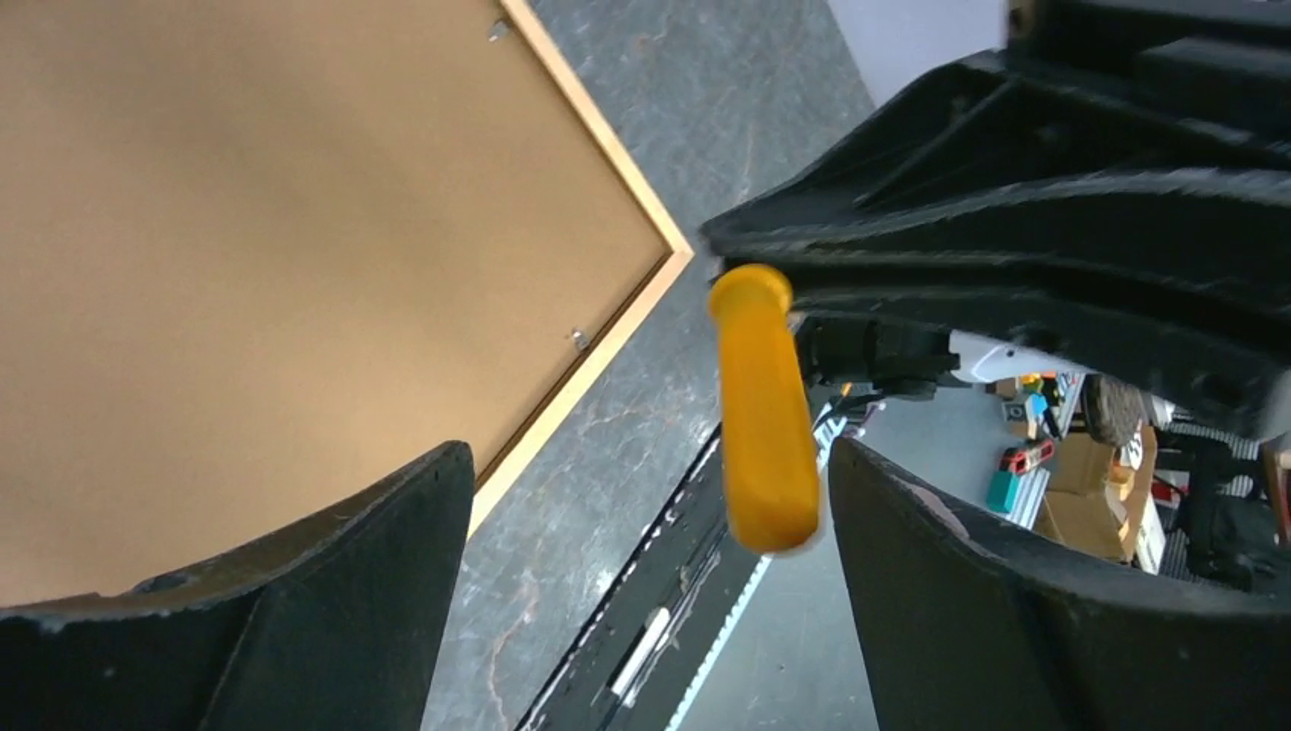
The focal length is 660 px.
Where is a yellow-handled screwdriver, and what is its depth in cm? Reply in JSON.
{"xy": [768, 445], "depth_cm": 11.3}
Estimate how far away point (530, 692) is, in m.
0.43
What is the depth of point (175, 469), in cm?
30.4
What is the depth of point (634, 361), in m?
0.49
